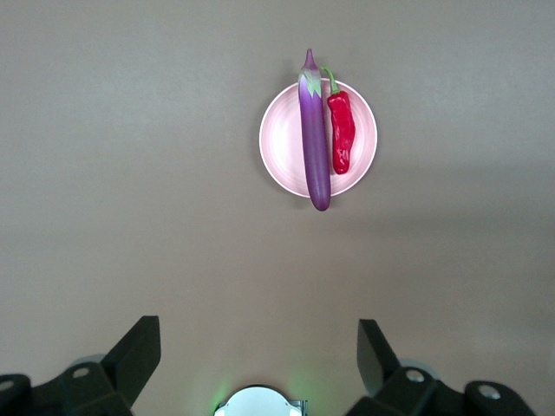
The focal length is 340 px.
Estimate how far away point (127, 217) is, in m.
0.624
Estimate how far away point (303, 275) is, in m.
0.652
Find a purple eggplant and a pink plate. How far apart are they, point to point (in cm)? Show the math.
Purple eggplant: pixel (315, 140), depth ≈ 53.3 cm
Pink plate: pixel (280, 127), depth ≈ 57.6 cm
Difference in the image plane ≈ 6.3 cm
Depth difference = 57.6 − 53.3 = 4.3 cm
Distance = √(difference in the image plane² + depth difference²) = √(6.3² + 4.3²) = 7.6 cm
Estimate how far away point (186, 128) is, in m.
0.585
